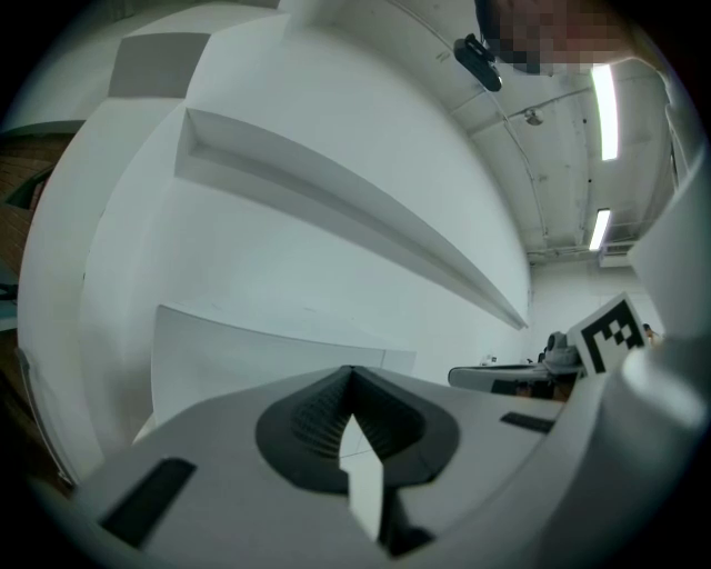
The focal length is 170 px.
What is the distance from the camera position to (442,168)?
0.76 meters

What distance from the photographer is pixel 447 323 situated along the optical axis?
3.219ft

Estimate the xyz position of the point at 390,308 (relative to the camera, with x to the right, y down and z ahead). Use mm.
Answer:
(158, 107, 732)

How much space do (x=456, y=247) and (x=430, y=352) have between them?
60.3cm

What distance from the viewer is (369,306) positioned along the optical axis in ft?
2.21

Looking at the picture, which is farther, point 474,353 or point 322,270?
point 474,353

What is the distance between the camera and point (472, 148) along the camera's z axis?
1.19 meters

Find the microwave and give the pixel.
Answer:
(267, 349)

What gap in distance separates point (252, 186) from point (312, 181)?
0.689 feet

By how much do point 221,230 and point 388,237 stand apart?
64.8 centimetres

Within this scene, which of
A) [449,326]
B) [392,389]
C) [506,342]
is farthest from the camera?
[506,342]

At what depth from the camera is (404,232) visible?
2.509 ft

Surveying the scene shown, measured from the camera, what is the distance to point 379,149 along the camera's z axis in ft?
1.71

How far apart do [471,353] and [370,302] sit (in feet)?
3.92

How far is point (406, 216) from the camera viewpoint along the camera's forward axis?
0.63 m

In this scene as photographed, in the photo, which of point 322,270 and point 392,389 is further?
point 322,270

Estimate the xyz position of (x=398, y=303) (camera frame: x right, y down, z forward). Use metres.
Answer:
(0.200, 0.090, 0.757)

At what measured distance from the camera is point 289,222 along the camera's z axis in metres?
0.52
